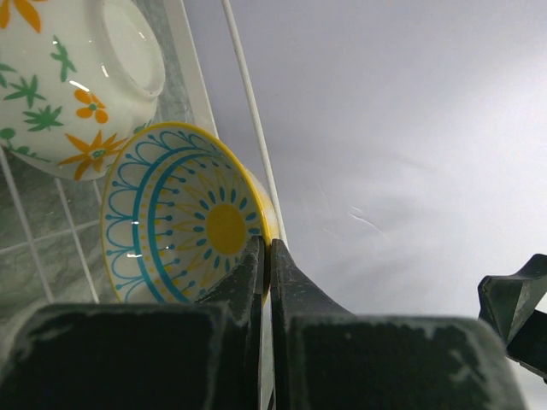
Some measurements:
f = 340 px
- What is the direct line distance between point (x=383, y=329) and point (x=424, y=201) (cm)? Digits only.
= 56.9
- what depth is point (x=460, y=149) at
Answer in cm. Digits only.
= 52.5
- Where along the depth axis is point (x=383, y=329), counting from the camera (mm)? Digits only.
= 33
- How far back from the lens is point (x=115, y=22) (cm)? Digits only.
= 16.5
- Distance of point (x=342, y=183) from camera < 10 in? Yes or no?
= No
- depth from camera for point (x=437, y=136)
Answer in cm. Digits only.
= 52.9
